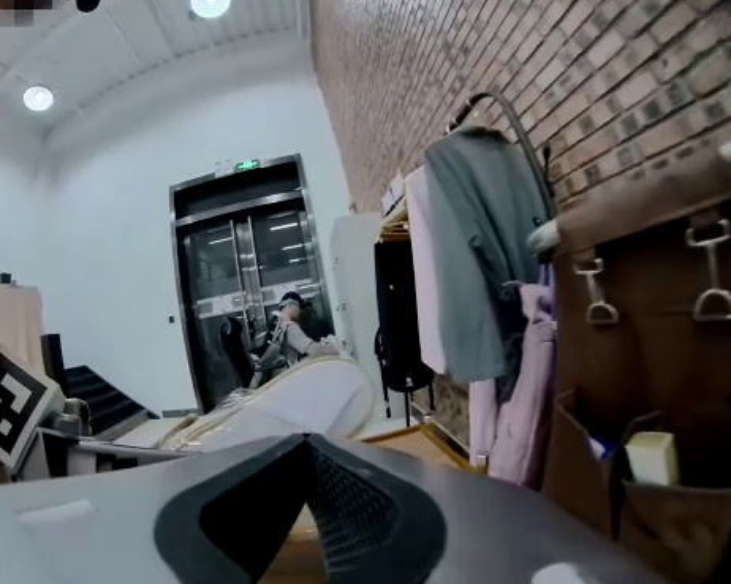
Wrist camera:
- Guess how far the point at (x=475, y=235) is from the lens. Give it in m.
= 0.5
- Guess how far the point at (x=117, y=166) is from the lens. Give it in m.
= 2.2
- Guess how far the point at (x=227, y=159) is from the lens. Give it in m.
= 2.8
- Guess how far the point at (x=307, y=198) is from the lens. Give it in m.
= 3.0
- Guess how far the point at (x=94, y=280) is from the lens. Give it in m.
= 2.0
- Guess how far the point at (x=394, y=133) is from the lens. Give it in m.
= 1.5
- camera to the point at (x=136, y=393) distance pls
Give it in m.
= 2.1
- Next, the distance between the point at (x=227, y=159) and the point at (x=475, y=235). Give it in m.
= 3.5
